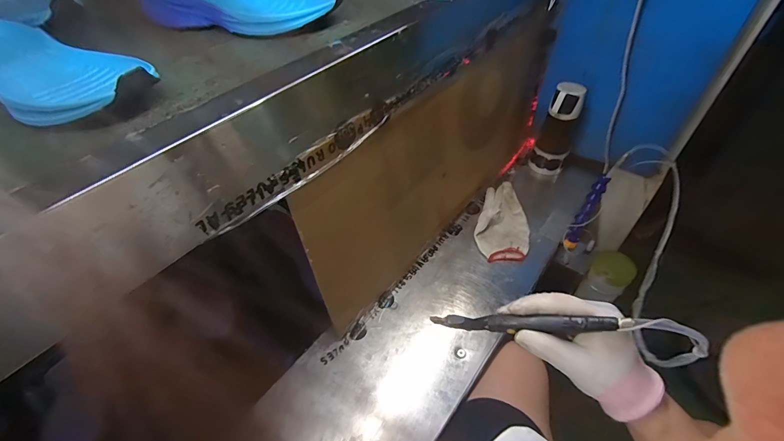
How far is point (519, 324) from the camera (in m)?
0.302
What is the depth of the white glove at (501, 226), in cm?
71.7
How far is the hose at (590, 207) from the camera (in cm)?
66.7
